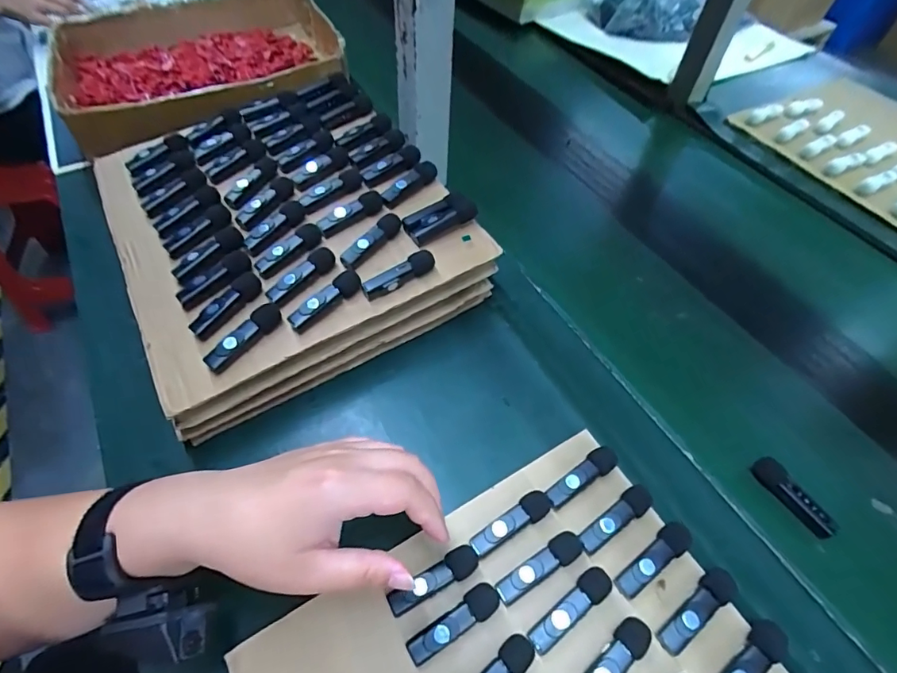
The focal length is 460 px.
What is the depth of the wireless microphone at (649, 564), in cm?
31.9
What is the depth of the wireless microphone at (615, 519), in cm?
33.3
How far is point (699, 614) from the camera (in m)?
0.295
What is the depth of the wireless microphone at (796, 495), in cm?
36.1
